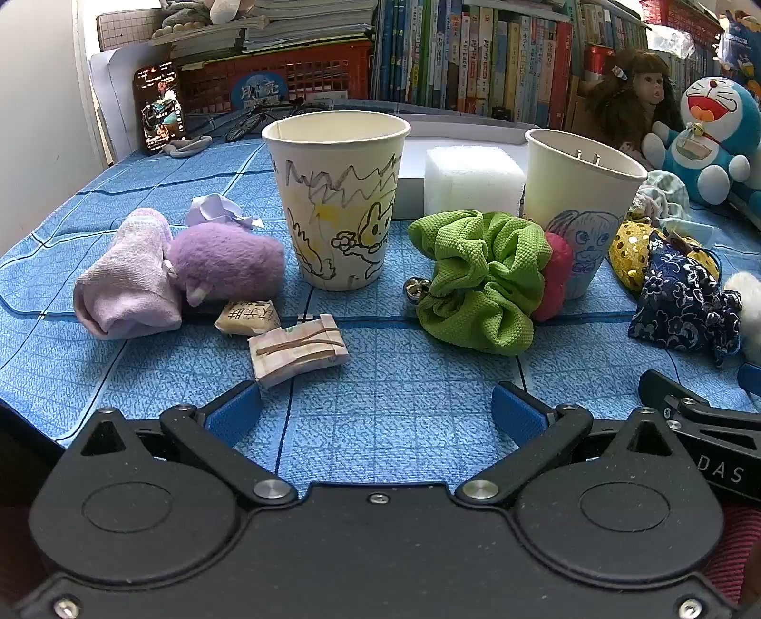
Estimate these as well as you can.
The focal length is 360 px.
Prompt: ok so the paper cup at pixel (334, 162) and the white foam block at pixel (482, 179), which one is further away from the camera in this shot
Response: the white foam block

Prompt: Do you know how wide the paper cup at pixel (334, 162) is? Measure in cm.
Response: 6.1 cm

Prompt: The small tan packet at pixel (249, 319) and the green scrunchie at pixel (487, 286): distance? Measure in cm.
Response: 12.0 cm

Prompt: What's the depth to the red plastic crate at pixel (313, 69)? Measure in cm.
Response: 49.0 cm

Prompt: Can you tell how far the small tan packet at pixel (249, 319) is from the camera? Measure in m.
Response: 0.169 m

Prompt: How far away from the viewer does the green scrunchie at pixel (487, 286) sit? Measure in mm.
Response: 172 mm

